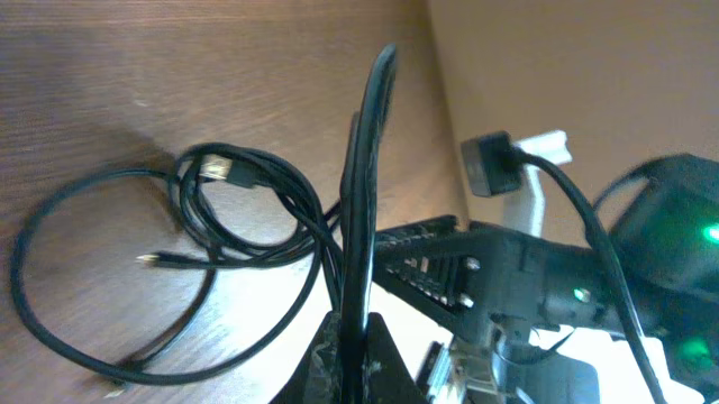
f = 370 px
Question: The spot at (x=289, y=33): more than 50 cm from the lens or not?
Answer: no

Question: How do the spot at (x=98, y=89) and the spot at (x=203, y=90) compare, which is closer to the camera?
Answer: the spot at (x=98, y=89)

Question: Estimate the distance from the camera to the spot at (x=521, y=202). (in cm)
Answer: 23.8 cm

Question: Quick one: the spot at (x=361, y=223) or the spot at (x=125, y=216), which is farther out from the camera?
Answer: the spot at (x=125, y=216)

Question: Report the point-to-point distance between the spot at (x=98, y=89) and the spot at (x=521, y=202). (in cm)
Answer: 29.4 cm

